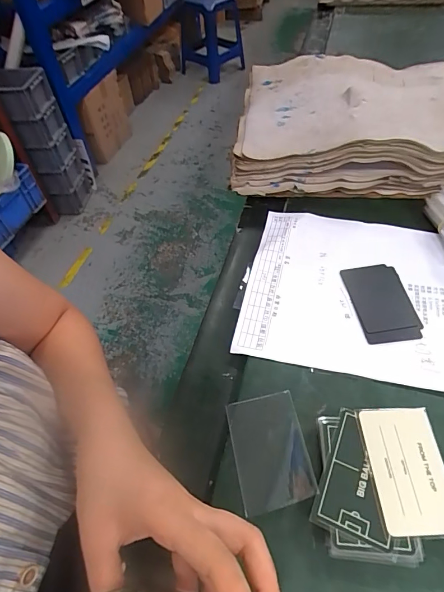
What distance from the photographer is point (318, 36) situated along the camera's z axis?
890mm

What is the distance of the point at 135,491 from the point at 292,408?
0.147 m

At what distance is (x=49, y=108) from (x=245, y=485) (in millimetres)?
1580

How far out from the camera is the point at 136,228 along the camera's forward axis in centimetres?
166.1

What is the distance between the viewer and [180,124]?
2278 millimetres

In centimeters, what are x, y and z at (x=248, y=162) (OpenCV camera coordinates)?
(3.4, -16.7, 46.9)

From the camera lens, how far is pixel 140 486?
0.230m

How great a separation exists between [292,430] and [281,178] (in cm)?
31.2

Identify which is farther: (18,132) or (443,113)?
(18,132)

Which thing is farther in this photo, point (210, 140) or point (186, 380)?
point (210, 140)

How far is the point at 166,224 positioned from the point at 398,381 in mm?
1463

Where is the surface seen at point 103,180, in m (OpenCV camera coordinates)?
(-0.592, -0.579, 1.897)

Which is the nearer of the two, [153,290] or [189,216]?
[153,290]

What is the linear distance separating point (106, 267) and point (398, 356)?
134.2cm

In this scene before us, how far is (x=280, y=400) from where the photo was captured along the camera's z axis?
327 millimetres

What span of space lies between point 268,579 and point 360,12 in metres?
1.290

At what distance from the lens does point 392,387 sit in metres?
0.329

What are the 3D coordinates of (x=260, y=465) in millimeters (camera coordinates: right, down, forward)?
(31, 133, 298)

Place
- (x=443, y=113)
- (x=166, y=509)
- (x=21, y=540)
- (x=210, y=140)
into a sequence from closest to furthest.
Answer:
(x=166, y=509), (x=21, y=540), (x=443, y=113), (x=210, y=140)

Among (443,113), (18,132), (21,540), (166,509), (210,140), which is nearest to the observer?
(166,509)

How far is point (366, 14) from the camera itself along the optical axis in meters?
0.996

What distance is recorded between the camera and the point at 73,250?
158.8 centimetres

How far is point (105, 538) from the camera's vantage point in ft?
0.740
